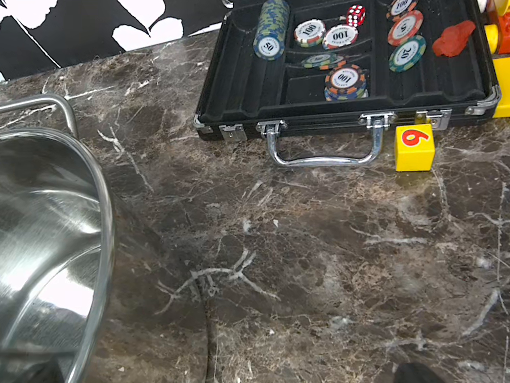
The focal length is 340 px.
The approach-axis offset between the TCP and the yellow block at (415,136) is 8.4 inches.
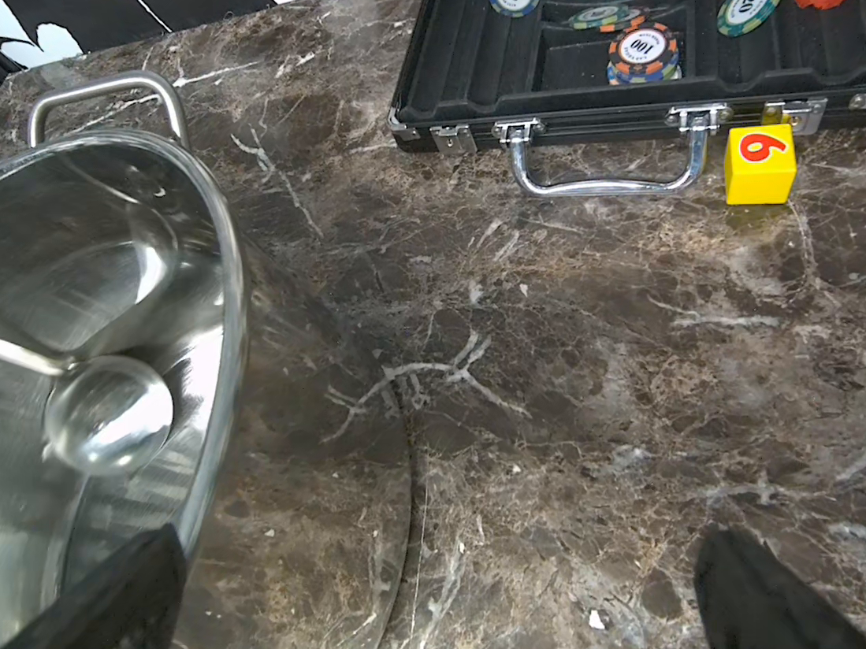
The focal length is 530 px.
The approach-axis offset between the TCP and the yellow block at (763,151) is 7.6 inches.
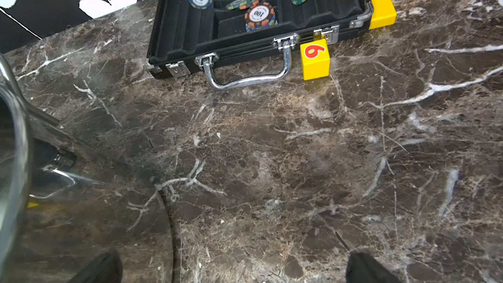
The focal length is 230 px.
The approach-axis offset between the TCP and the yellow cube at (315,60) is 7.6 inches.
